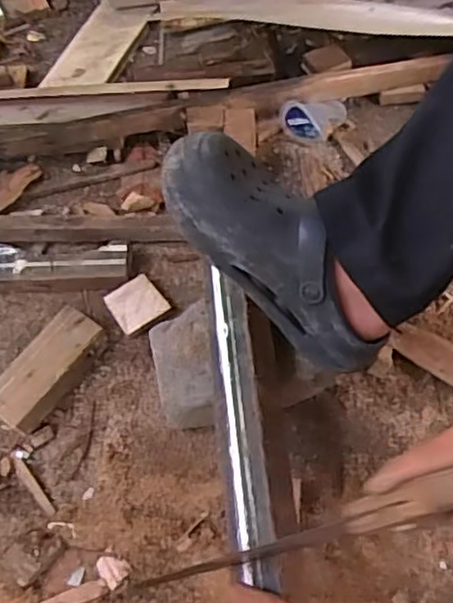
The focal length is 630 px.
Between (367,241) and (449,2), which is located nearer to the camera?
(367,241)

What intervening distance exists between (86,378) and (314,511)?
0.284 meters

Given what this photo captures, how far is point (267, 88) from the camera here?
854mm

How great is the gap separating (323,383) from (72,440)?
10.83 inches

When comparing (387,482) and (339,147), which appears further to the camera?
(339,147)

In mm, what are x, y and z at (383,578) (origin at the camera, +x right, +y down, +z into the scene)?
(146, 257, 595)

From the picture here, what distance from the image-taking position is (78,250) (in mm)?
792

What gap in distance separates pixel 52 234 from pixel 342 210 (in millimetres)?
390

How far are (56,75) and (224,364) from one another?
1.886 feet

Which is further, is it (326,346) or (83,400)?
(83,400)

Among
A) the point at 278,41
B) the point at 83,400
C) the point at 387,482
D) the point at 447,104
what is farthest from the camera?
the point at 278,41

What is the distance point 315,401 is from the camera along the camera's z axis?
677mm

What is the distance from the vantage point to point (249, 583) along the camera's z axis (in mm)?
483

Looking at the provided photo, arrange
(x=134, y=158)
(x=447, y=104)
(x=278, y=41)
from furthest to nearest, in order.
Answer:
(x=278, y=41)
(x=134, y=158)
(x=447, y=104)

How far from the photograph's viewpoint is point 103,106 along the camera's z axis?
848mm

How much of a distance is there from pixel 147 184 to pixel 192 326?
0.864 ft

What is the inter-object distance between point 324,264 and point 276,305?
0.068 metres

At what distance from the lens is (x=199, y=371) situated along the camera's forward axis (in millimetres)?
628

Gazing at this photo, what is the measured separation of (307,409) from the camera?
0.673m

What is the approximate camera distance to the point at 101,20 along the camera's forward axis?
3.233 ft

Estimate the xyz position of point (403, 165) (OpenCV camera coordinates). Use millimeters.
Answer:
(149, -114, 541)

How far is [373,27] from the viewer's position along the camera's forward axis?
0.771 metres

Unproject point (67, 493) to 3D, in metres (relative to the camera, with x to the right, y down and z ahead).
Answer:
(-0.166, 0.201, 0.654)
